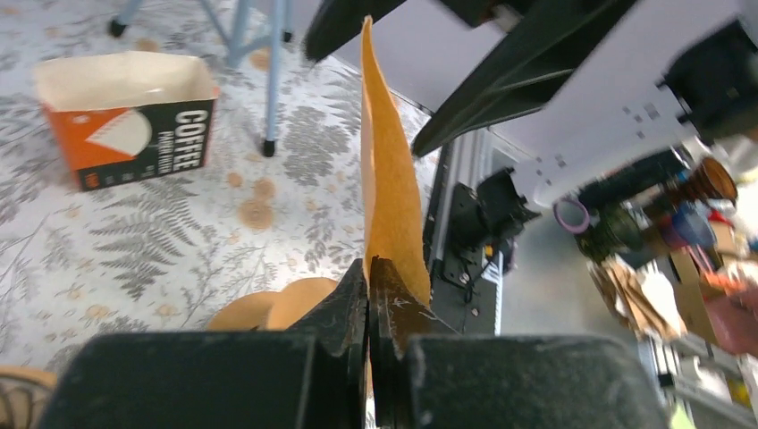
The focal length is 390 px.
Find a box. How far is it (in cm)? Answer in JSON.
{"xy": [127, 100], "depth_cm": 34.7}
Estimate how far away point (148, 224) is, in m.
0.43
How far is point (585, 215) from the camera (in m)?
0.66
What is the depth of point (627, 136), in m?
0.43
